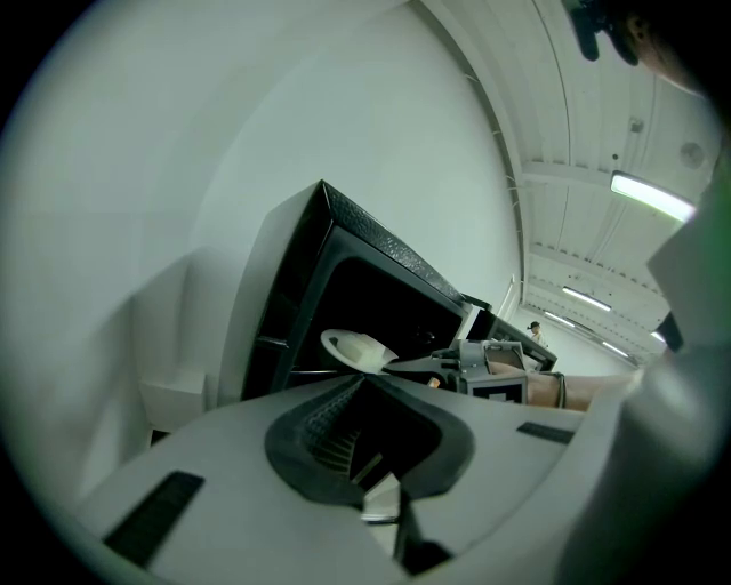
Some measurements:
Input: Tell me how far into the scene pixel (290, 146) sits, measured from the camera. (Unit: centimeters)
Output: Close to 40.2 cm.
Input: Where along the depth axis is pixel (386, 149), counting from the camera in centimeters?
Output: Pixel (386, 149) sits about 57.9 cm away.
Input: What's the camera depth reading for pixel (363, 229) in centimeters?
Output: Pixel (363, 229) sits about 11.4 cm away.
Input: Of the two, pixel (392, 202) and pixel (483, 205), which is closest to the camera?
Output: Pixel (392, 202) is nearer the lens.
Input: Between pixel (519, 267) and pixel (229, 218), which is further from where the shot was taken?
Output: That's pixel (519, 267).
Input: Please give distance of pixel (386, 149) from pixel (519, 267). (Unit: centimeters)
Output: 361.7 cm or so.
